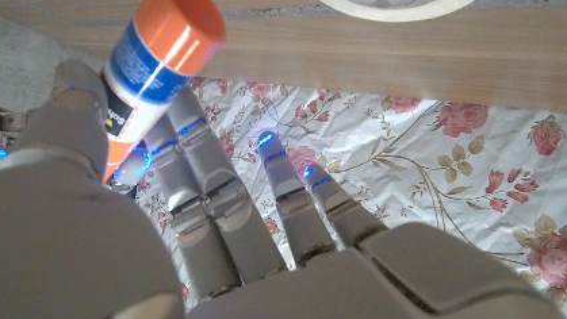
How much further from the camera does the surface at (375, 166) appear to be than the surface at (547, 187)?
A: 6.0 centimetres
B: 11.8 centimetres
B
How far are the surface at (550, 137) and the surface at (547, 187) from each other?
A: 6.1 centimetres
B: 2.9 centimetres
A
Under 100 centimetres from the camera, the surface at (328, 143)?
A: No
B: Yes
B
What's the camera's distance to the surface at (550, 137)?
A: 22.9 centimetres
B: 42.1 centimetres
B
Taking depth into account, what's the distance between the surface at (286, 56) and the surface at (375, 166)?
A: 3.5 centimetres
B: 12.1 centimetres
C: 6.5 centimetres
D: 22.3 centimetres
D
Given the surface at (479, 126) and the surface at (449, 42), return the one closer to the camera.
A: the surface at (449, 42)
B: the surface at (479, 126)
A
Camera-to-surface at (286, 56) range?
A: 45.2 centimetres
B: 21.3 centimetres
A
The surface at (479, 126) from the surface at (449, 42), distance?
A: 12.8 centimetres
B: 5.2 centimetres
C: 8.2 centimetres
D: 20.0 centimetres
D
